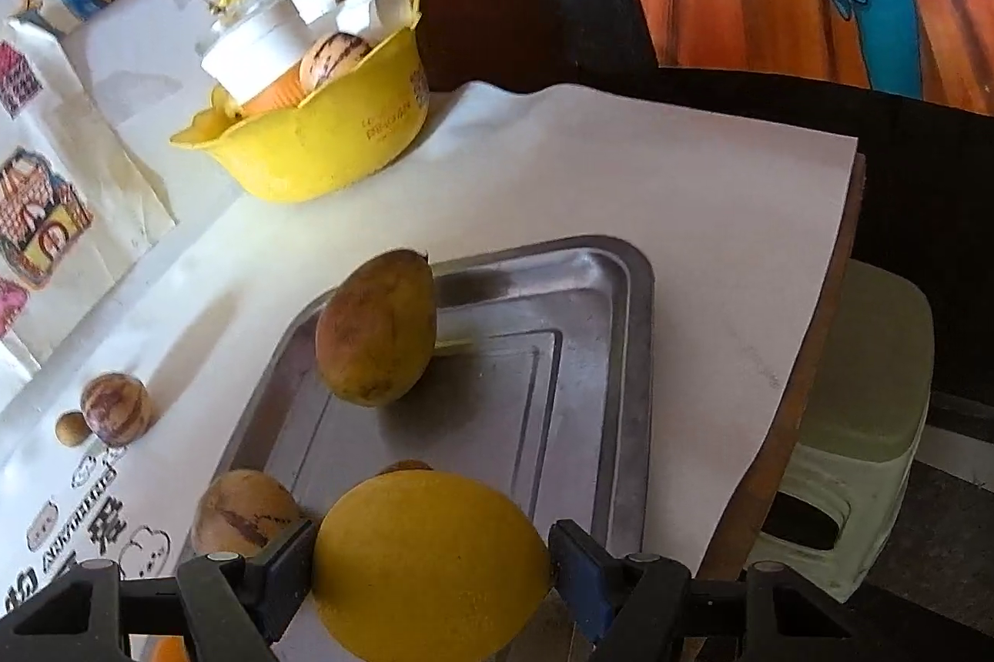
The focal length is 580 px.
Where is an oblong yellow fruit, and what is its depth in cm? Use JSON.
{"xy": [429, 570], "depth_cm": 11.2}
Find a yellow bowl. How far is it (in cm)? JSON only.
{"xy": [288, 156], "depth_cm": 36.0}
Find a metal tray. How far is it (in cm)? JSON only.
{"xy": [532, 399], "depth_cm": 22.6}
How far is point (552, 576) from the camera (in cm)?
12.4
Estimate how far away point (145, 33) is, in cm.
37.6
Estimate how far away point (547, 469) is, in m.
0.20
